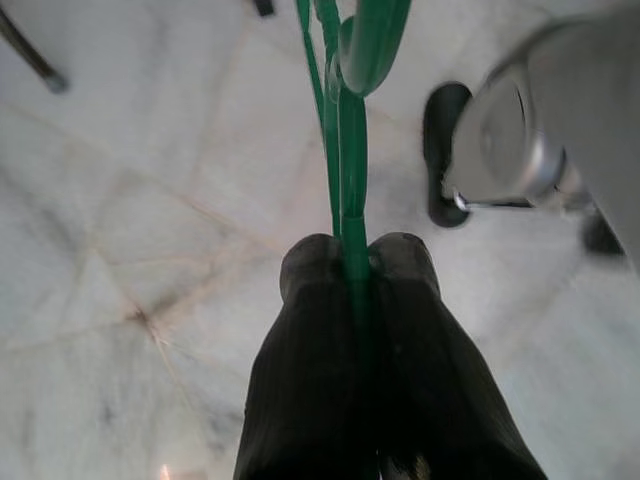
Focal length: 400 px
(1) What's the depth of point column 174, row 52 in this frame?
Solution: roughly 53.4cm
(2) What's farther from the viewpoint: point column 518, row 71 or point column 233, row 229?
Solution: point column 233, row 229
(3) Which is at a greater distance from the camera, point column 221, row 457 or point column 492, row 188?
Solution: point column 221, row 457
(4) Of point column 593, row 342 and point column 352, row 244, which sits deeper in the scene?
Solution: point column 593, row 342
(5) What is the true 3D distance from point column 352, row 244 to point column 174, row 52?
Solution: roughly 55.5cm
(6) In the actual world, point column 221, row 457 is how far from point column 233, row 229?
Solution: roughly 41.4cm
